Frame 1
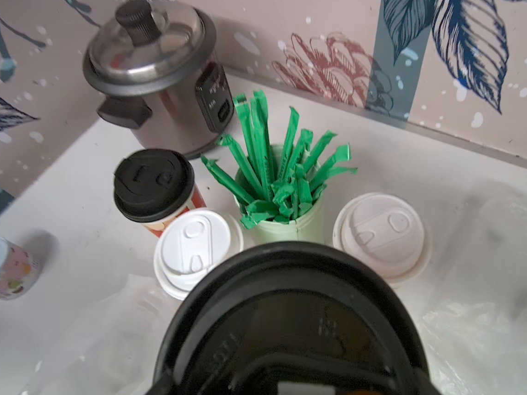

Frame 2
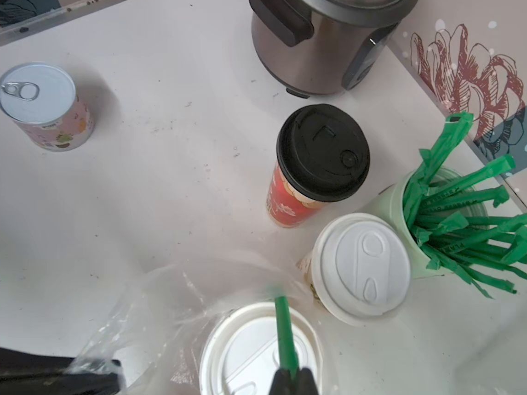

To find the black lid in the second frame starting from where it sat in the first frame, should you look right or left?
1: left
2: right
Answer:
2
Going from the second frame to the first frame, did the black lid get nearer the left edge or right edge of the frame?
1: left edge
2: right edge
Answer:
1
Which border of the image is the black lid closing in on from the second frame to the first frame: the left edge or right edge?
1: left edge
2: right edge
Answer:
1
